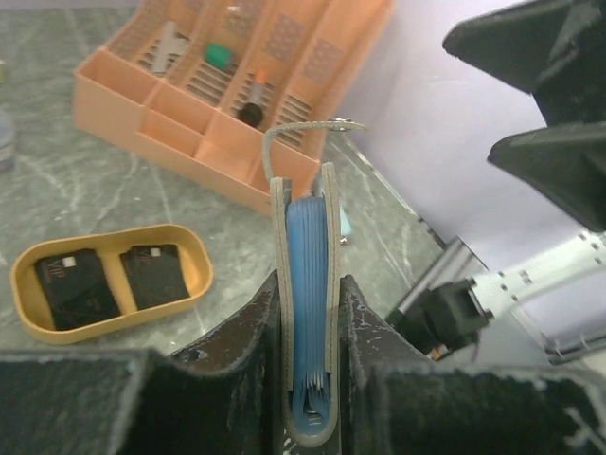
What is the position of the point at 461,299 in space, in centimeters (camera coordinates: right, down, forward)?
(21.1, 9.5, 52.7)

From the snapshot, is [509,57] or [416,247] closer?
[509,57]

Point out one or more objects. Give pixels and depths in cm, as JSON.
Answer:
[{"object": "holder", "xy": [309, 227], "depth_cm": 10.8}, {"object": "tray", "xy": [25, 308], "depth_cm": 40.3}]

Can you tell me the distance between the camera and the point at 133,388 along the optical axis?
0.111 feet

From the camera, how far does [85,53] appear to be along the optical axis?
65.0 cm

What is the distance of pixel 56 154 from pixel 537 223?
76.5cm

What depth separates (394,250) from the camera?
72.8 centimetres

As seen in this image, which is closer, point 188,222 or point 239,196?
point 188,222

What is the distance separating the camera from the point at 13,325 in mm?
422

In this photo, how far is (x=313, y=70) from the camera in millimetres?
784

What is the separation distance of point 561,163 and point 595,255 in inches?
15.72

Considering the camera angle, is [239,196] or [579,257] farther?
[239,196]

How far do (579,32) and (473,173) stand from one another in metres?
0.606

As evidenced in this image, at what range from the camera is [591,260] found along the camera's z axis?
461 mm

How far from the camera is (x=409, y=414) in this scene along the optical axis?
0.031 meters

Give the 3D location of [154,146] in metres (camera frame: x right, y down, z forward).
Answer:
(-0.202, -0.111, 0.577)

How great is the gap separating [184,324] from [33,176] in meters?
0.253

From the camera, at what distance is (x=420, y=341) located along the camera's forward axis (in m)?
0.571
